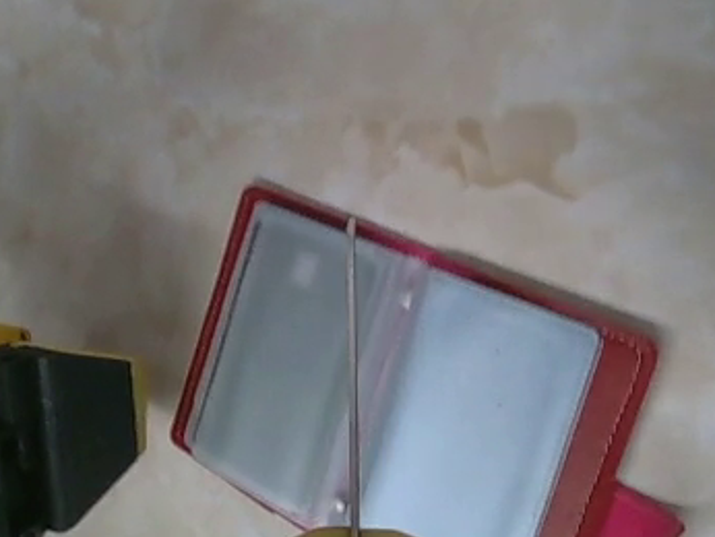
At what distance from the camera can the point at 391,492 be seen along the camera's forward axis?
0.262m

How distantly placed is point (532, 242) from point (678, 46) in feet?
0.219

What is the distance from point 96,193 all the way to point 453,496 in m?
0.211

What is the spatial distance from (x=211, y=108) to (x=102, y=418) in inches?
5.01

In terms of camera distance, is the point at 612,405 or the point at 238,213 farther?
the point at 238,213

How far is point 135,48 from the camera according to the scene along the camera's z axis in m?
0.351

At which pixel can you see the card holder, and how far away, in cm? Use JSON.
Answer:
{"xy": [499, 401], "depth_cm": 24.2}

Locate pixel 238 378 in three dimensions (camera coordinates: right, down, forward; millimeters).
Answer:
(-44, 41, 303)

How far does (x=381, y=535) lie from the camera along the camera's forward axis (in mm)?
88

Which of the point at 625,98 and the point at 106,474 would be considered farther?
the point at 106,474

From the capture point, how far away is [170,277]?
32.9 centimetres

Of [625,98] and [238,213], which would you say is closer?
[625,98]

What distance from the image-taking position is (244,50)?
313mm

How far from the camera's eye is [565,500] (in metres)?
0.227

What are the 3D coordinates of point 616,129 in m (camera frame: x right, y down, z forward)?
(0.073, -0.039, 0.227)

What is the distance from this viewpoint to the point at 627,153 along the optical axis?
22.5cm

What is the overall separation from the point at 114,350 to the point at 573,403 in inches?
7.97

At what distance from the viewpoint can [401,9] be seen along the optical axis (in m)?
0.272
